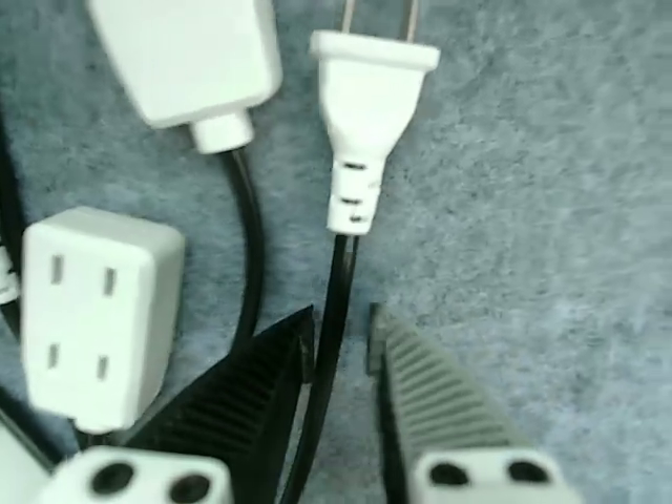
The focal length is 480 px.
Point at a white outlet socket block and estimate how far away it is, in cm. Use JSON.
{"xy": [96, 310], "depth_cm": 10.4}
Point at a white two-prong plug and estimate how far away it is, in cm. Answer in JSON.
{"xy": [370, 100], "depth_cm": 9.1}
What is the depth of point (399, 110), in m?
0.091
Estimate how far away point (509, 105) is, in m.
0.097
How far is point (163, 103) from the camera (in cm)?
9.2
